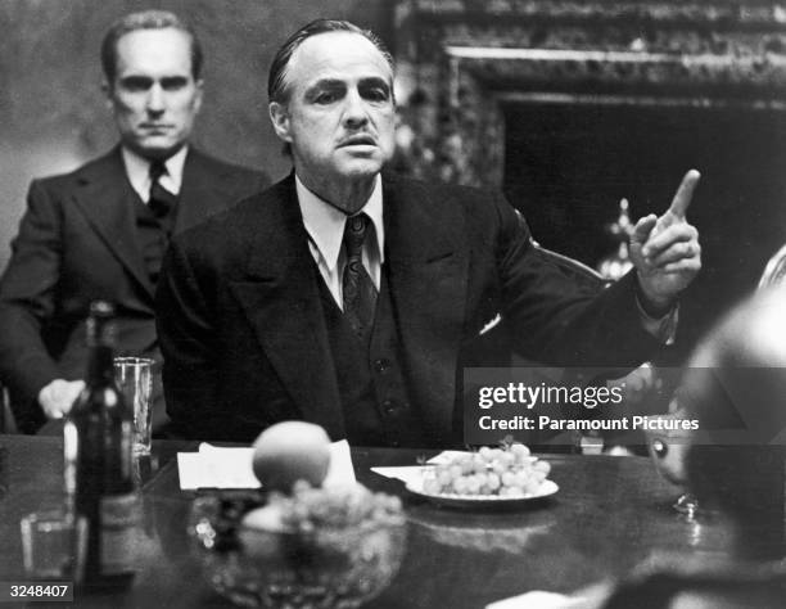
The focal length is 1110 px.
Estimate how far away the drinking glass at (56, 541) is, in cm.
126.7
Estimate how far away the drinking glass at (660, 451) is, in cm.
152.3
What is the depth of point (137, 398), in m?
1.824
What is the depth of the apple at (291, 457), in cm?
127.7
